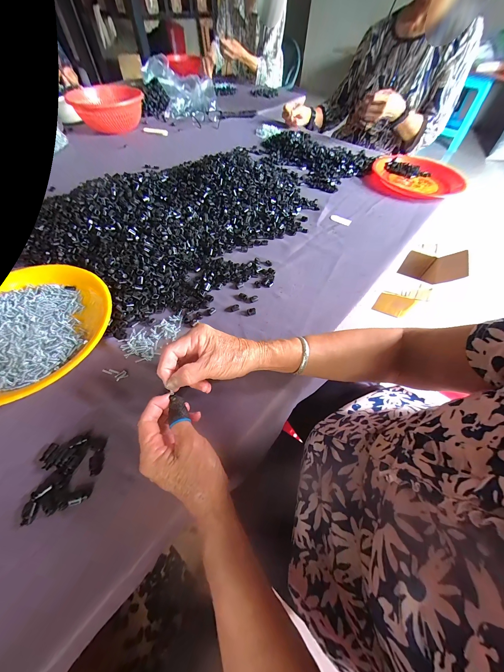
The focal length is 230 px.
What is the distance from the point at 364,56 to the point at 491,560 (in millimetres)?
1275

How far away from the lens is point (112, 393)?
317 millimetres

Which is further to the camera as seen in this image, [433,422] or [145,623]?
[145,623]

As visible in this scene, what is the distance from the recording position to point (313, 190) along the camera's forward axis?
65.1 cm

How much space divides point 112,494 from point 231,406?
0.536 feet

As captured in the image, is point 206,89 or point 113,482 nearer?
point 113,482

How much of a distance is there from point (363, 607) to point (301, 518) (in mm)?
89

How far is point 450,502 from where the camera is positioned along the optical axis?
167mm

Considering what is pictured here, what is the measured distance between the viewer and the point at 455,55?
92.8 cm

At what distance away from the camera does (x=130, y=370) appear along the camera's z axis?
0.337 metres

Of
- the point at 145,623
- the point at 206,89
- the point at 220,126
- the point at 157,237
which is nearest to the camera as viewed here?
the point at 157,237

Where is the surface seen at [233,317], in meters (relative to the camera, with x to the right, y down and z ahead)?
(-0.033, -0.031, 0.401)

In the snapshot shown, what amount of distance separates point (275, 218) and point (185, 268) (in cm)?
25.2

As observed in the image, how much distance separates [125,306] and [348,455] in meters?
0.396

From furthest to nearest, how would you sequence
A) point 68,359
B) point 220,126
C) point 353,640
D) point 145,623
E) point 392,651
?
point 220,126
point 145,623
point 68,359
point 353,640
point 392,651

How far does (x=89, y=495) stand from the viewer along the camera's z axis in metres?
0.254

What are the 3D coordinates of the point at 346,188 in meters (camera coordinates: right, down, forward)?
(0.267, -0.416, 0.651)

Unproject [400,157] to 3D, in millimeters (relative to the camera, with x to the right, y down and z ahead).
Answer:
(481, -579, 746)

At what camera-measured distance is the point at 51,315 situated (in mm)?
356

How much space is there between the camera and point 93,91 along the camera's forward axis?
834 millimetres

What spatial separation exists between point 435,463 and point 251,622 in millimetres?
200

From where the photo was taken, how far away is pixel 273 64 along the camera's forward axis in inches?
45.98

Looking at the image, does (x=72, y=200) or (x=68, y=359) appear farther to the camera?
(x=72, y=200)
